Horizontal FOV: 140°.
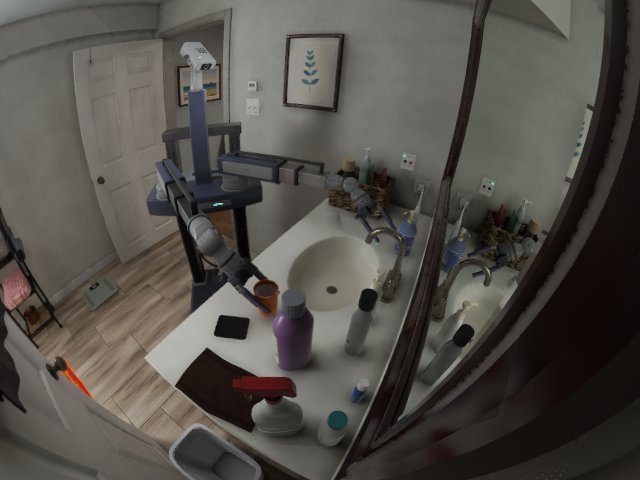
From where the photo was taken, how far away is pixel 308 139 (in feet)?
5.018

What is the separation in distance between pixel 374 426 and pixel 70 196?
8.670 ft

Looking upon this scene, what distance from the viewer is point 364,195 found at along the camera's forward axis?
3.279ft

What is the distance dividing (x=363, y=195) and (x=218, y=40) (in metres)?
2.835

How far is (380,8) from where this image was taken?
0.935m

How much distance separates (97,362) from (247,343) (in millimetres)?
1630

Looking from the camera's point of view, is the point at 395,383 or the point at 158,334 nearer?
the point at 395,383

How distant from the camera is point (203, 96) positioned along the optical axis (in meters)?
0.980

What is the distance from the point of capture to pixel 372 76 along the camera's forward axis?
1163 millimetres

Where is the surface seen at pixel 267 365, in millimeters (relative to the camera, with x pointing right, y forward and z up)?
(-140, 636, -335)

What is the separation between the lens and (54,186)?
4.423ft

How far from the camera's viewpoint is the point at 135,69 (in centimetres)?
150.2

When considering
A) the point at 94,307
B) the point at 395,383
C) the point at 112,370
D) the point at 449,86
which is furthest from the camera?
the point at 94,307

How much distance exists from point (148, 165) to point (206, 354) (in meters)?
2.184

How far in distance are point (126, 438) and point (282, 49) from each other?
2.108m

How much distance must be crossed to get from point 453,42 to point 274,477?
2.341 meters

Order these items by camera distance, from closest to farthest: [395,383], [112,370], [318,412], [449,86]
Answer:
[395,383] < [318,412] < [449,86] < [112,370]

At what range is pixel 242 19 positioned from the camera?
125.3 centimetres

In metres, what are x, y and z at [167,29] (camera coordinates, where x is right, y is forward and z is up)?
(-1.355, 1.510, 1.871)

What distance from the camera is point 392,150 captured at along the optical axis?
1328mm

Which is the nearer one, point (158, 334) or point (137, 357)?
point (137, 357)

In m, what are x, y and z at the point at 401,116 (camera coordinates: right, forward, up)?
(0.422, 1.209, 0.639)

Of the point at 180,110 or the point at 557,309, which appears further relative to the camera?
the point at 180,110
